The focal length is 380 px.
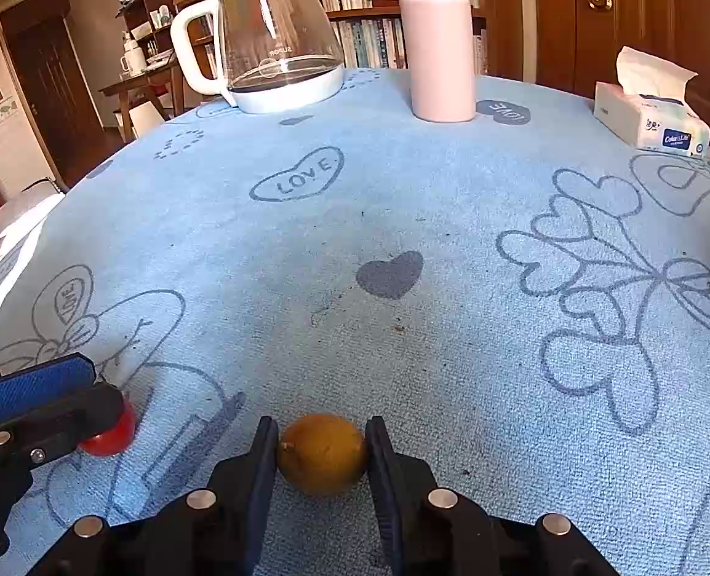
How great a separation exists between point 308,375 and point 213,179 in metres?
0.210

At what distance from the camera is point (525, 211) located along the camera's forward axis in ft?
0.702

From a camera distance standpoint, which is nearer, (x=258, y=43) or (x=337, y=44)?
(x=258, y=43)

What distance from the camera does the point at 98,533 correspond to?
5.2 cm

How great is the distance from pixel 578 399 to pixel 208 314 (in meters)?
0.173

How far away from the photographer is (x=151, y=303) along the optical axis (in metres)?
0.190

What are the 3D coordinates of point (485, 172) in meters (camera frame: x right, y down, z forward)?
(0.093, -0.083, 0.250)

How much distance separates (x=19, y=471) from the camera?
2.63 inches

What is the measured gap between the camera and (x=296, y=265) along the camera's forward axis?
0.199 metres

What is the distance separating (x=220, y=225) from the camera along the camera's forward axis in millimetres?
235

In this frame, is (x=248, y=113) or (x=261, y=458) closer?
(x=261, y=458)

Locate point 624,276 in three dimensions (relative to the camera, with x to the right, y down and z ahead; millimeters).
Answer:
(148, -11, 169)

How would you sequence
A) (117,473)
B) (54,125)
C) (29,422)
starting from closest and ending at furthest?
(29,422) < (117,473) < (54,125)

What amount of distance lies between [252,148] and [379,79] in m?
0.234

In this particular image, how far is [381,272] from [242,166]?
0.177m

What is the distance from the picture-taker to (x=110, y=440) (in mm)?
111

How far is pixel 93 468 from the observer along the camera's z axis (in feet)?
0.383

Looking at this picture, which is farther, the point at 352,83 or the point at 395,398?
the point at 352,83

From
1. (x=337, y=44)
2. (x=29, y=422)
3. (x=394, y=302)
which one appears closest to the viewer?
(x=29, y=422)

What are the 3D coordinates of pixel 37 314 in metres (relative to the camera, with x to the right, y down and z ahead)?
(-0.220, 0.011, 0.195)

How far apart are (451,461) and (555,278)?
0.358 ft

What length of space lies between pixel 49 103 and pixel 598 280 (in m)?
5.283

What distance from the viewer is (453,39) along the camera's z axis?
0.272 metres
